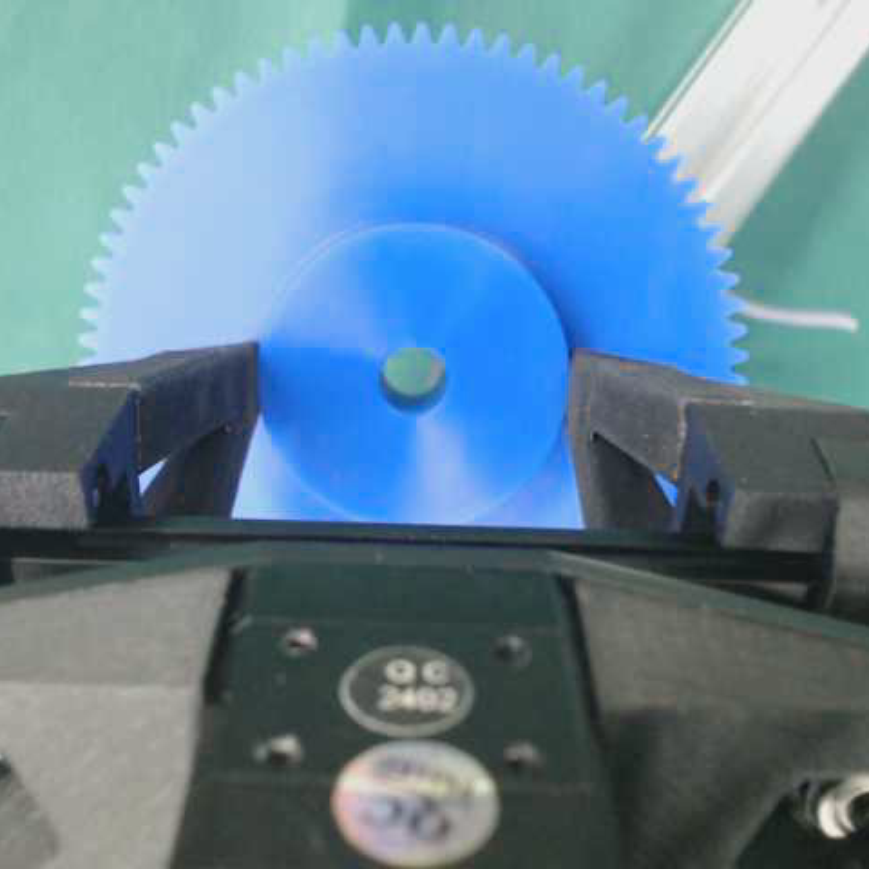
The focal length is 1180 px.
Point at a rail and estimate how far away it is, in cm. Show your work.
Position in the image: (770, 82)
Endpoints: (714, 46), (815, 121)
Span in the image = √((815 - 714)² + (121 - 46)²) = 126 px
Actual span ≈ 3.3 cm
Depth = focal length · actual span / span in the image = 1180 · 3.3 / 126 = 30.9 cm
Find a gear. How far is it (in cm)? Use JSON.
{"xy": [417, 238], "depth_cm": 17.4}
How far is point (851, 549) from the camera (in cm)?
11.6
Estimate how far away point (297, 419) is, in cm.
18.0
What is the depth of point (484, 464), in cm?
18.2
